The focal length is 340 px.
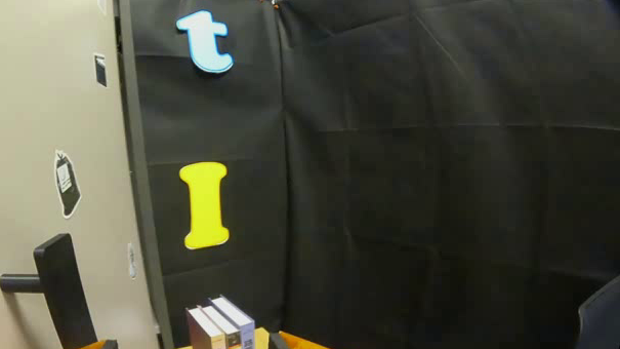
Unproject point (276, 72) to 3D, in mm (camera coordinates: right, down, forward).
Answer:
(-96, -403, 1120)

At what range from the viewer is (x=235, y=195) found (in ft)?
3.396

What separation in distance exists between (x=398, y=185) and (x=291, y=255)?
491 millimetres

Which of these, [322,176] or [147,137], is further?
[322,176]

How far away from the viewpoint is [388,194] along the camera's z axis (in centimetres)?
93.3

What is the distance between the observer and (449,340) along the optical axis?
78.6 centimetres

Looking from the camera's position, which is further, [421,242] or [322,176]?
[322,176]

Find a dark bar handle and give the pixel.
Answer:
(62, 295)

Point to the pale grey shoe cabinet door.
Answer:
(5, 154)

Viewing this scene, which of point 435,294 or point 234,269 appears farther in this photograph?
point 234,269

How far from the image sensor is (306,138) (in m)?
1.103

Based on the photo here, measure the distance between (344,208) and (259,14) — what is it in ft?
2.678

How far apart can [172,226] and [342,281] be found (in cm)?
58.4

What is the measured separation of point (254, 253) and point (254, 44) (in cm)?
81.2

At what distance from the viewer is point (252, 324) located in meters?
0.586

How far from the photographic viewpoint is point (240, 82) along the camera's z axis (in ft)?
3.388

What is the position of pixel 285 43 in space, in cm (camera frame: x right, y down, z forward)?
(-5.3, -53.1, 112.5)

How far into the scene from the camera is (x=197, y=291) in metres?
0.966

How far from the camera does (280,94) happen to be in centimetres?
113.1
